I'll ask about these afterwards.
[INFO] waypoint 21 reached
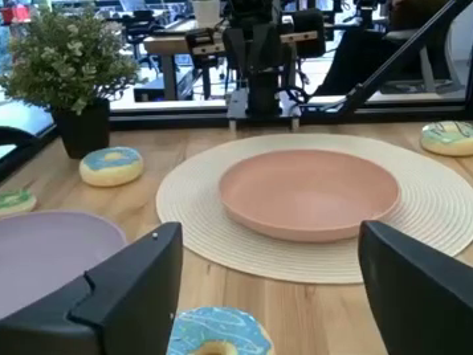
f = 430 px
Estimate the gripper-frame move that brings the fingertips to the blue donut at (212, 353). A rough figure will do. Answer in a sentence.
The arm brings its fingertips to the blue donut at (212, 353) by translating the gripper 0.02 m left, 0.14 m down and 0.11 m forward.
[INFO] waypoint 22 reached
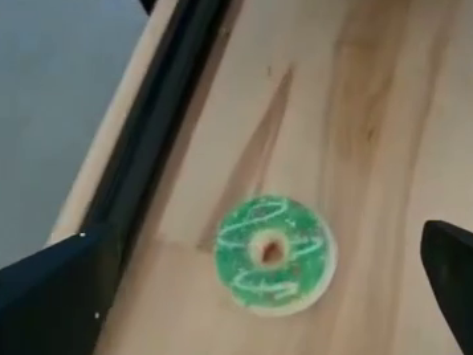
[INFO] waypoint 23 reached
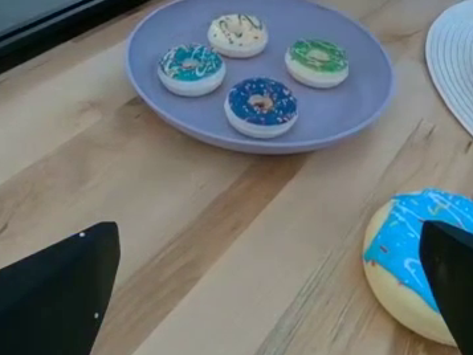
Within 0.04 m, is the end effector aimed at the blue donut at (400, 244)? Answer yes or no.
No
